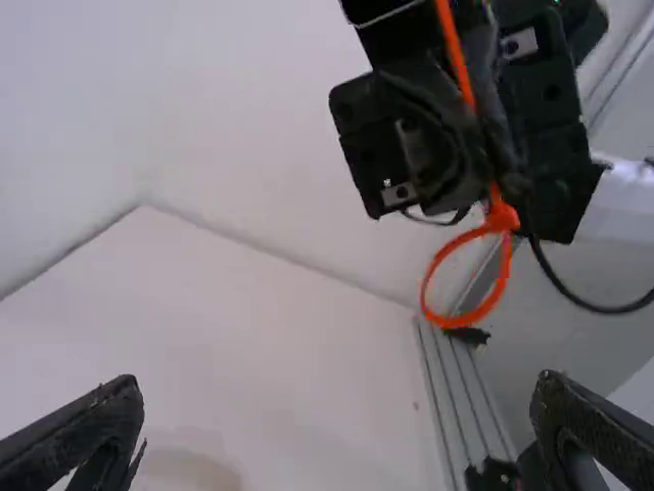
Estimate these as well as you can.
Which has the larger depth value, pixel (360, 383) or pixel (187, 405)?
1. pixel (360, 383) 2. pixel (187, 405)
1
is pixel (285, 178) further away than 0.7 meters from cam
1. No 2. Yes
2
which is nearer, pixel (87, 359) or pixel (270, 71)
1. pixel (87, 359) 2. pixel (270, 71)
1
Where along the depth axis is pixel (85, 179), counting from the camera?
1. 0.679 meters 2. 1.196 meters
1
